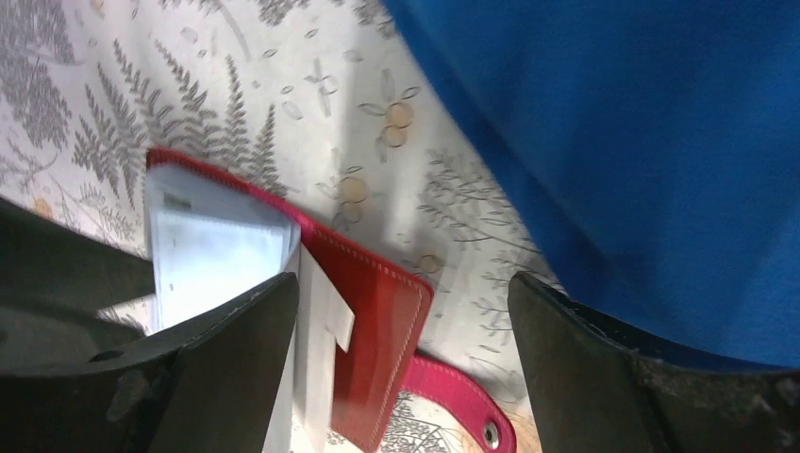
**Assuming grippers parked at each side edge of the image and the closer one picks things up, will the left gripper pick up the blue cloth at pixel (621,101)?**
no

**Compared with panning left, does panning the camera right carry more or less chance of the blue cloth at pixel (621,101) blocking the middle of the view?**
more

